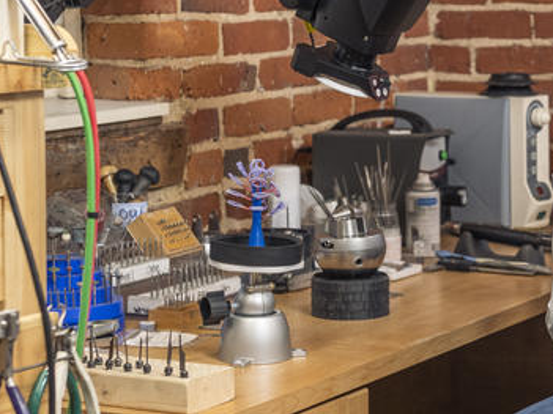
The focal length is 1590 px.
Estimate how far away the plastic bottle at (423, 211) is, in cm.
290.0
